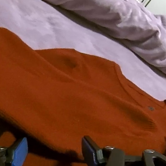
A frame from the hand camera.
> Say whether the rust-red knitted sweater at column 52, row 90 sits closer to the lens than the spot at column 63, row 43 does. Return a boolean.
true
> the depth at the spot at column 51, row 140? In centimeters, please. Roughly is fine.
15 centimeters
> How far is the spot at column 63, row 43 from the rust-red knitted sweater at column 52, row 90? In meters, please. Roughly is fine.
0.19 meters
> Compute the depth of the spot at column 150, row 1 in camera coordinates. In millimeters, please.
1947 millimeters
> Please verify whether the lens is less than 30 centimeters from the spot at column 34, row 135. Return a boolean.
true
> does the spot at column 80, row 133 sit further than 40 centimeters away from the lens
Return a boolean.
false
